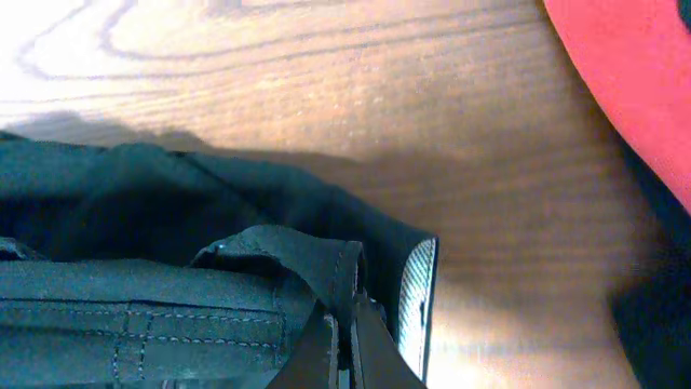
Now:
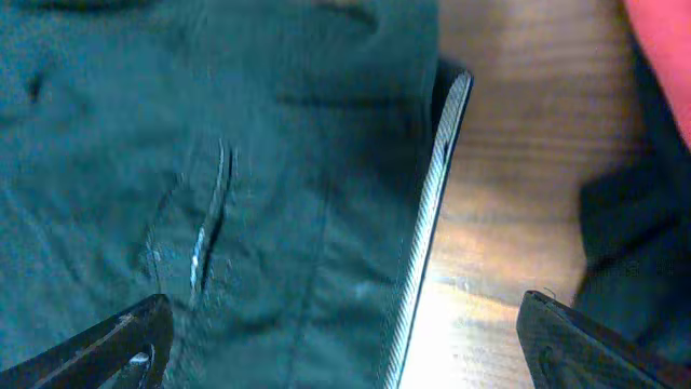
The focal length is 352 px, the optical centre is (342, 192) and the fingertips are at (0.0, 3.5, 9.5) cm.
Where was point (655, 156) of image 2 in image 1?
[683, 257]
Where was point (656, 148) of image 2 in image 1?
[678, 248]
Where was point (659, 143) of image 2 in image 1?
[678, 241]
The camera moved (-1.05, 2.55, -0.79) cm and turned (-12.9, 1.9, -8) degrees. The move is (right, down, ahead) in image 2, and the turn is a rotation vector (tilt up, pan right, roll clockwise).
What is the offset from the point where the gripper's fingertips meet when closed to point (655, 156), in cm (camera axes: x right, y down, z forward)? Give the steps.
In image 1: (683, 257)
Lens distortion: small
Without the rotation = (683, 257) rotated by (12.9, -1.9, 8) degrees = (646, 220)
Parallax in y = 220 - 156 = 64 px
Pixels from centre = 220 - 192 = 28 px
Depth = (focal length * move down - pixels from centre * move ahead) / parallax = (352 * 2.55 - 28 * (-0.79)) / 64 = (897.6 - (-22.12)) / 64 = 919.72 / 64 = 14.4 cm
Right of the camera ~ 13.0 cm
Down from the camera ~ -1.5 cm
From the fingertips = (right, down, depth) - fingertips = (13.0, -1.5, 14.4) - (0.0, 3.5, 9.5) = (13.0, -5.0, 4.9) cm
Would the fingertips close on that exact spot? no
